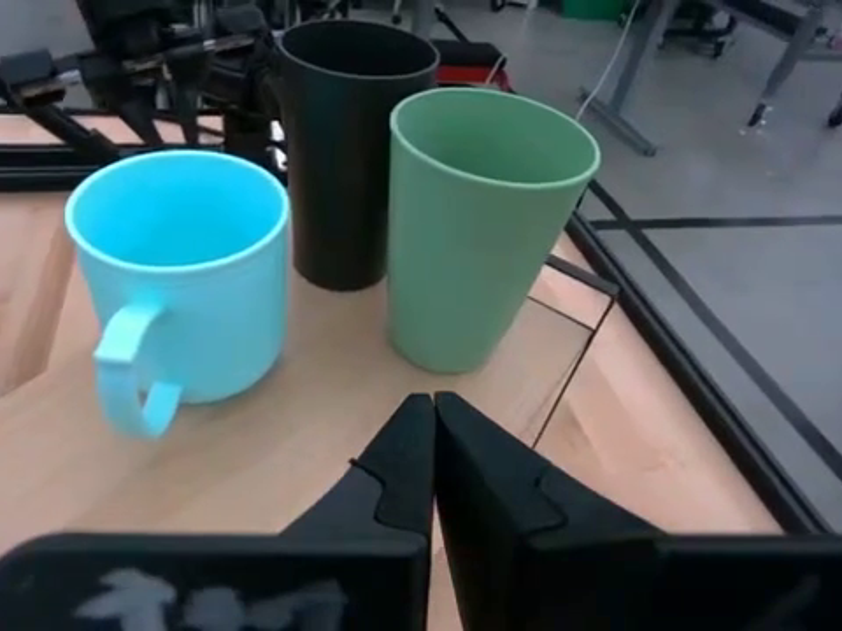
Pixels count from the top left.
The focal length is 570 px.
Does the cyan mug near [179, 212] measure wider than 4.8 centimetres across?
[a] No
[b] Yes
b
Measure the cyan mug near [179, 212] for me, longest side.
[a] 38.0 centimetres
[b] 20.7 centimetres
[c] 11.3 centimetres
c
Depth of the cyan mug near [179, 212] from the viewer?
[a] 12.7 centimetres
[b] 57.0 centimetres
[c] 27.0 centimetres
c
